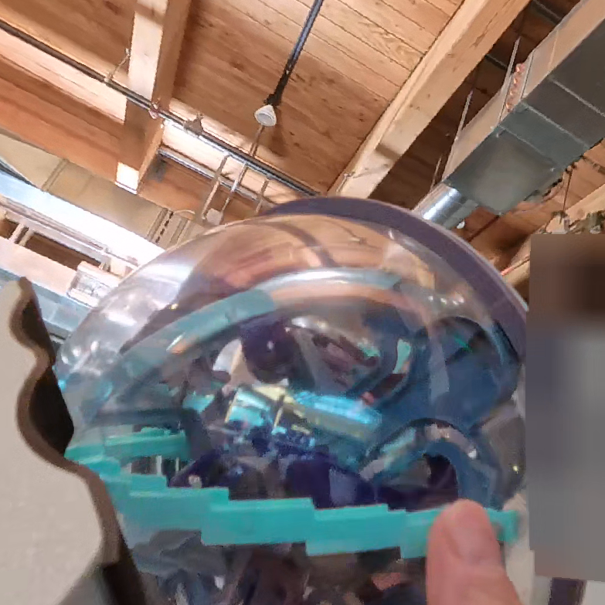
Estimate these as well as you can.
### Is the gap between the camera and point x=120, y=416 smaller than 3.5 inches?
No.

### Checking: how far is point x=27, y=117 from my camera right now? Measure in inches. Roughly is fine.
I'd say 178 inches.

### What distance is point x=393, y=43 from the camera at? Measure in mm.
That's 3034 millimetres.

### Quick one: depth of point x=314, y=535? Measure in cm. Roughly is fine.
I'd say 12 centimetres.

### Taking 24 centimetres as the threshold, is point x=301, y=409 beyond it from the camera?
No.

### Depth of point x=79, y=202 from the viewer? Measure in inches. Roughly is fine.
It's about 153 inches away.

